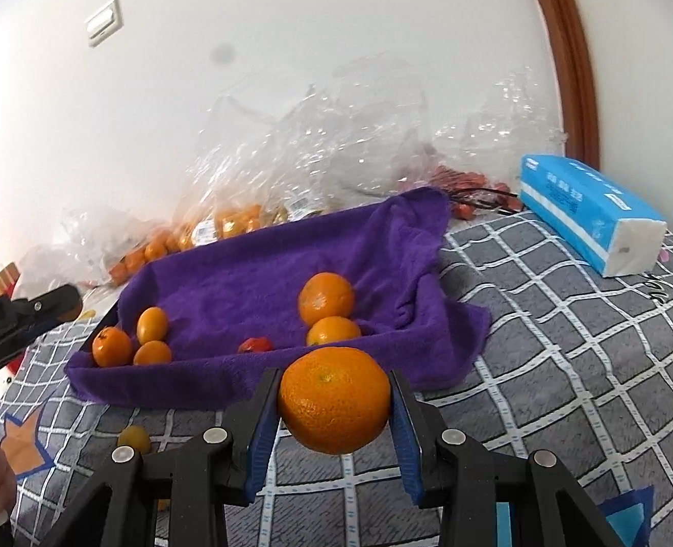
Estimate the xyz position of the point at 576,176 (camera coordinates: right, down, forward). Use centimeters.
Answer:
(22.1, -9.5, 21.9)

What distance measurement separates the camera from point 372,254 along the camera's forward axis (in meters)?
0.291

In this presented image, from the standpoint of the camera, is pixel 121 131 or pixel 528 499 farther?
pixel 121 131

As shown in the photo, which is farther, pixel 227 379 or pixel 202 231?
pixel 202 231

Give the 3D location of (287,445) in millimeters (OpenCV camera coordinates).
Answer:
(-27, 94, 154)

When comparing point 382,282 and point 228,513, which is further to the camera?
point 382,282

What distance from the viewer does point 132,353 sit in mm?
249

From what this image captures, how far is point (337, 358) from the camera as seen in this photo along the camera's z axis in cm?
10.5

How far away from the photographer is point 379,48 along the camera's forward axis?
39.8cm

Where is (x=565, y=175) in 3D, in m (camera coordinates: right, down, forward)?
(0.211, -0.095, 0.225)

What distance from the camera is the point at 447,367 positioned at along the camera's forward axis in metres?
0.161

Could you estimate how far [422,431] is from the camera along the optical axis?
77 mm

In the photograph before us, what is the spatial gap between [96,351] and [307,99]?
0.445m

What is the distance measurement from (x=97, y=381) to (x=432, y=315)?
263mm

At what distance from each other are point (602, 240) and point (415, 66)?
1.263 feet

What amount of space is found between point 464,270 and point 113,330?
32.2 centimetres

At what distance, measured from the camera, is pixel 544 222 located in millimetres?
269

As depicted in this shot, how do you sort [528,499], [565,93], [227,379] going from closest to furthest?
[528,499]
[227,379]
[565,93]

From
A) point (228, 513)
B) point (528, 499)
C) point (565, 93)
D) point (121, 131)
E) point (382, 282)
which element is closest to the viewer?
point (528, 499)

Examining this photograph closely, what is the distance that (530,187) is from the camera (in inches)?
11.07

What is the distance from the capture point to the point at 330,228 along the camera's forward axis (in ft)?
1.116

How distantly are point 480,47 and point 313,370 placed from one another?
0.551 meters

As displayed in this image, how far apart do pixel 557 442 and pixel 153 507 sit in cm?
16.5
